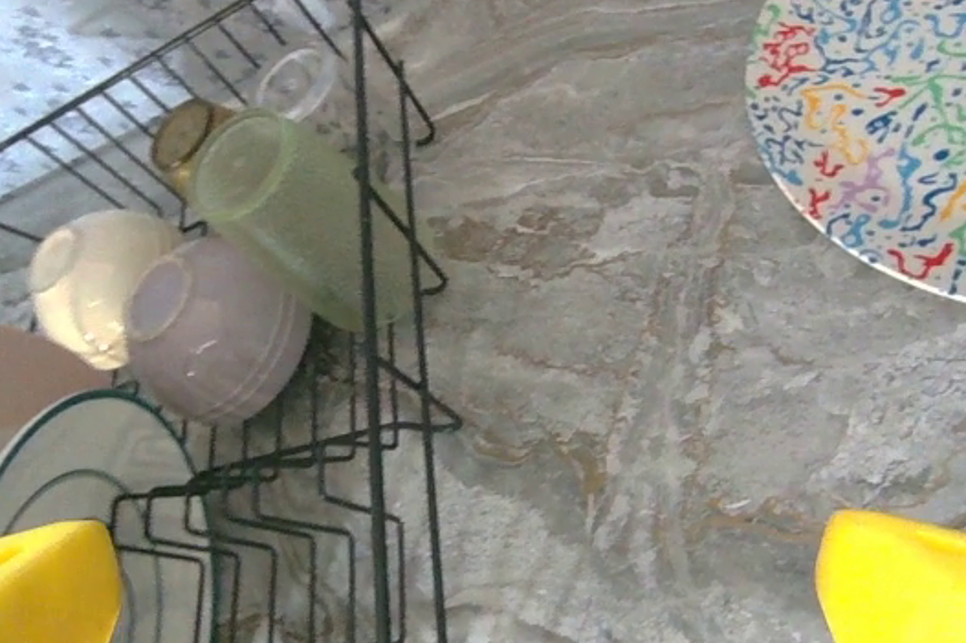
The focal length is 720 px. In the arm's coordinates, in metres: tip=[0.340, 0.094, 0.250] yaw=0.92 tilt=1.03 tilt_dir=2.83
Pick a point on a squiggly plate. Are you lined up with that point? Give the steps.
Squiggly plate: pixel (895, 68)
Going straight down, the gripper lands at: (766, 624)
Error right in the picture ≈ 0.105 m
Error up in the picture ≈ 0.225 m
Picture right, in the arm's axes = (cos(yaw), sin(yaw)) = (cos(0.92), sin(0.92)) = (0.606, 0.796)
Picture up, in the arm's axes = (-sin(yaw), cos(yaw)) = (-0.796, 0.606)
Move = error right · picture right + error up · picture up = 0.105 · (0.606, 0.796) + 0.225 · (-0.796, 0.606) = (-0.115, 0.220) m
Goal = tip + move = (0.340, 0.094) + (-0.115, 0.220) = (0.225, 0.314) m
Length of the move = √((-0.115)² + 0.220²) = 0.248 m
Lined up (within 0.02 m)? 0.248 ≥ 0.02, so no
